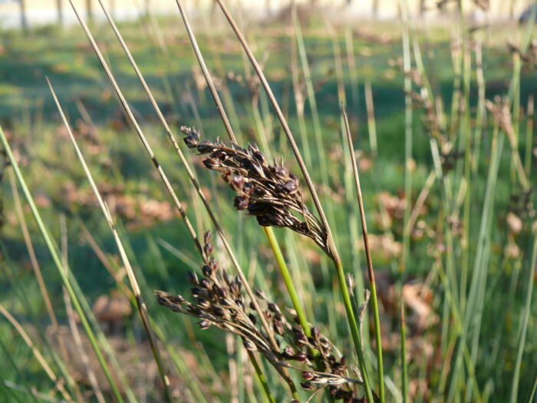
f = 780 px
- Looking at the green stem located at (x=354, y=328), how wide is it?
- 0.1 inches
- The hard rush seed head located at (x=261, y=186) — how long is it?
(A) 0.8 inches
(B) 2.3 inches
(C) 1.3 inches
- (B)
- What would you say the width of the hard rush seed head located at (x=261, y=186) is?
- 0.8 inches
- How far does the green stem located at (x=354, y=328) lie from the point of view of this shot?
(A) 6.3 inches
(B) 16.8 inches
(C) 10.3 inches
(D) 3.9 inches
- (C)
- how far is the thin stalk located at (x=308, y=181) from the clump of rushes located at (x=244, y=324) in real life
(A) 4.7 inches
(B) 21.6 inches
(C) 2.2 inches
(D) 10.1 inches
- (C)
